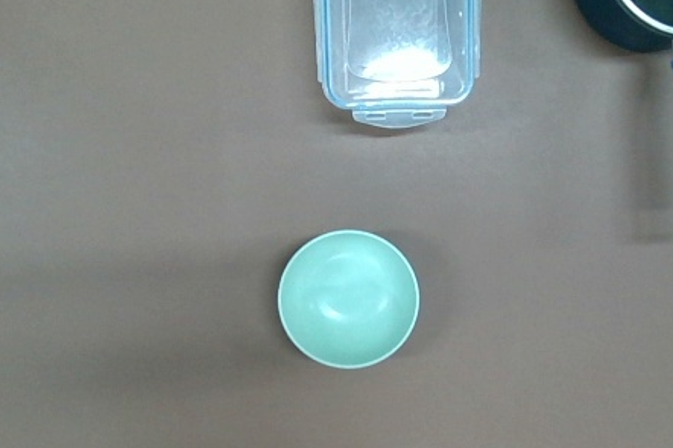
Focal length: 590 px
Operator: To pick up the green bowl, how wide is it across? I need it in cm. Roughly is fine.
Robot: Around 14cm.
